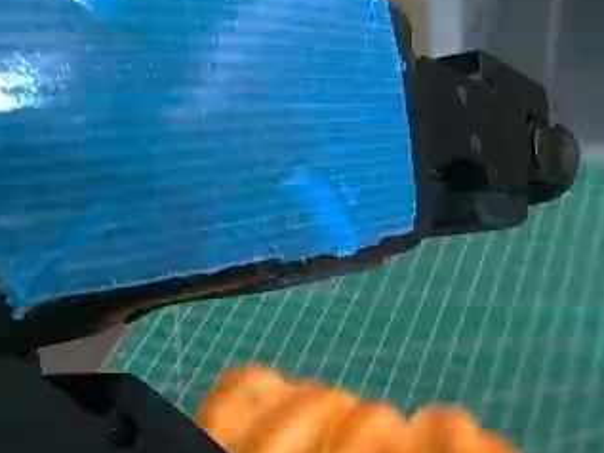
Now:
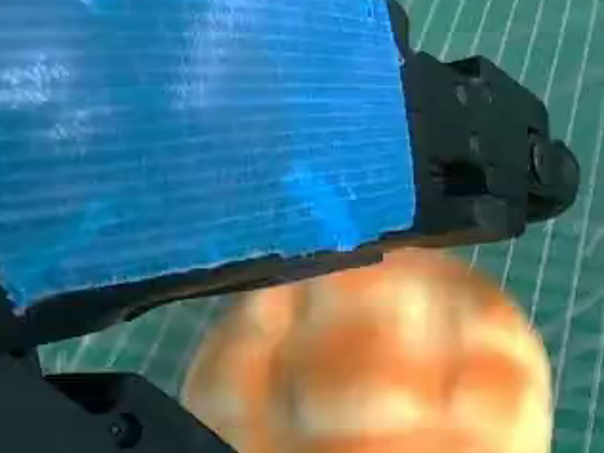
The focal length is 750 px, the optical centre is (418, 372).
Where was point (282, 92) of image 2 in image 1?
moved
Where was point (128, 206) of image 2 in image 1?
on the gripper
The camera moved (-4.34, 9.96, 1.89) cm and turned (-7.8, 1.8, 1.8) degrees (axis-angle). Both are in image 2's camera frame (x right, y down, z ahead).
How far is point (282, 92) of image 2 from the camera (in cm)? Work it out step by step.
Match in image 1: it moved, so can't triangulate
Depth by eye ≈ 7.3 cm
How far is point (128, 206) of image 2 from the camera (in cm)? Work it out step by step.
Match in image 1: it moves with the camera, so can't triangulate
Depth by eye ≈ 6.2 cm
